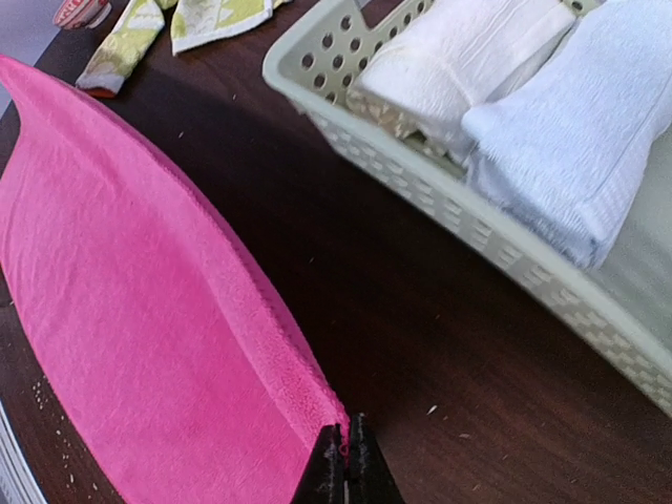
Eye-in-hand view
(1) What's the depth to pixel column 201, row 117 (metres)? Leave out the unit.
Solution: 0.257
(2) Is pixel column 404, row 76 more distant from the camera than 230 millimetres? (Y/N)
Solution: N
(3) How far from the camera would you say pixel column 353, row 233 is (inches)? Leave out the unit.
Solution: 7.9
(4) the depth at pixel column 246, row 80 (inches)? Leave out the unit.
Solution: 10.0
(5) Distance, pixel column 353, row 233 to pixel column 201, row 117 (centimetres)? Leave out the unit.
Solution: 16.4
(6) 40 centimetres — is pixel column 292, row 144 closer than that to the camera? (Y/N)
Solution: Y
